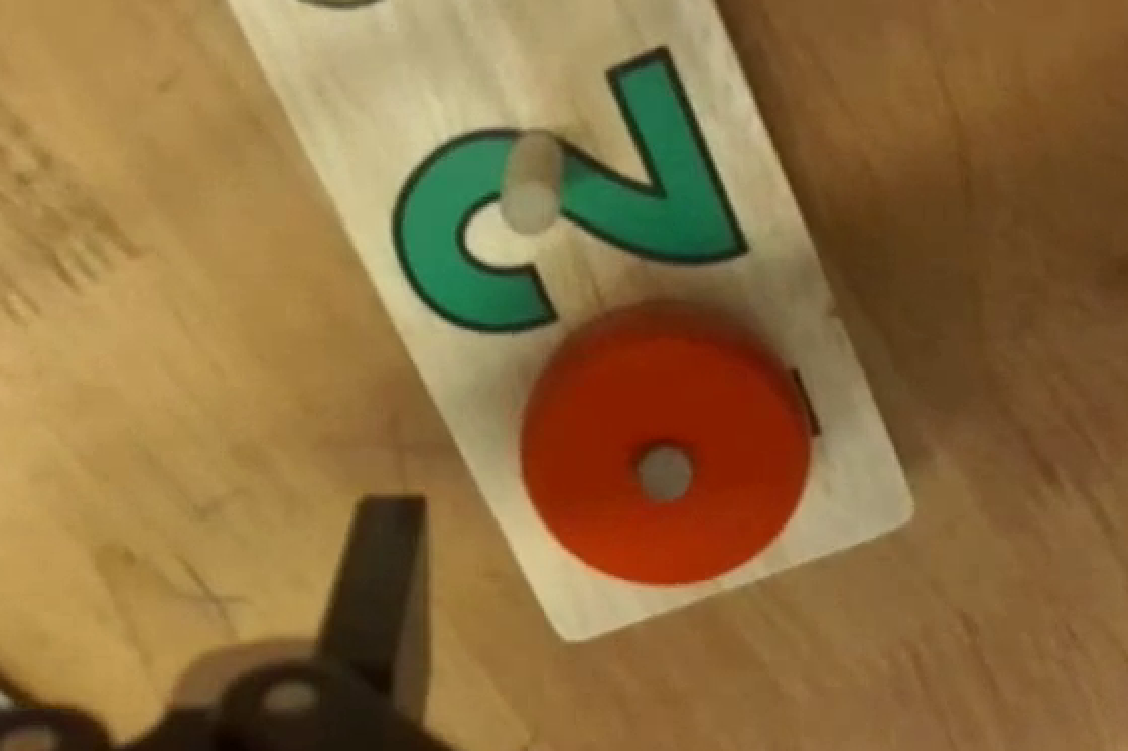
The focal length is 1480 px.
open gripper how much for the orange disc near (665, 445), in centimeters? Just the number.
4

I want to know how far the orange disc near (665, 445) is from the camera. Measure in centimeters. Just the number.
18

